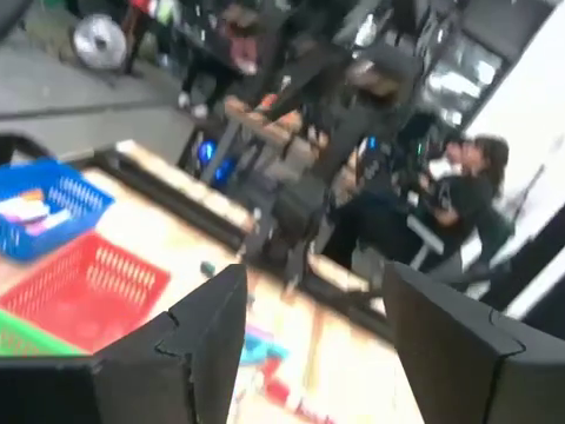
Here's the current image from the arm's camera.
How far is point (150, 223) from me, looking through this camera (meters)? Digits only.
0.63

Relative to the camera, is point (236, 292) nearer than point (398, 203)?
Yes

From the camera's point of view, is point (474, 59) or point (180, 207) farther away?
point (474, 59)

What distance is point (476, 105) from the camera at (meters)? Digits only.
3.66

